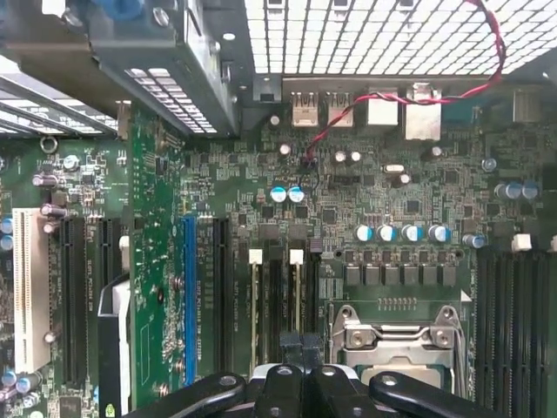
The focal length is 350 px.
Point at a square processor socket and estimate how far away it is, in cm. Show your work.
Position in the image: (400, 340)
Edge pixels: (331, 349), (466, 349)
Size in the image = 466 - 331 = 135 px
Physical size: about 7.6 cm
Distance = focal length * physical size / size in the image = 350 * 7.6 / 135 = 19.7 cm
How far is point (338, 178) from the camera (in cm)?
18.7
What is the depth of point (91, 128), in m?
0.171
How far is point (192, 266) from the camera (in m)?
0.186
